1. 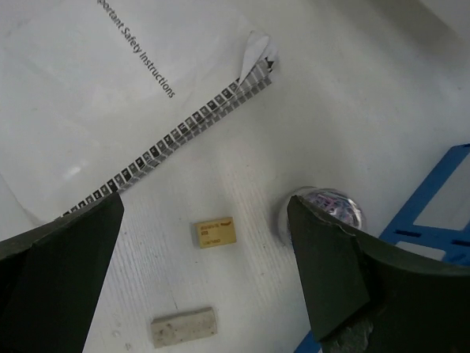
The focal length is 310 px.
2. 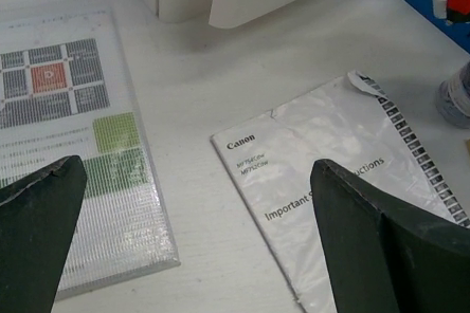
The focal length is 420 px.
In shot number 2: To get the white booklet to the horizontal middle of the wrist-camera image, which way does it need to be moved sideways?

Left.

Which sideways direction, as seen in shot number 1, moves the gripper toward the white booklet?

Left.

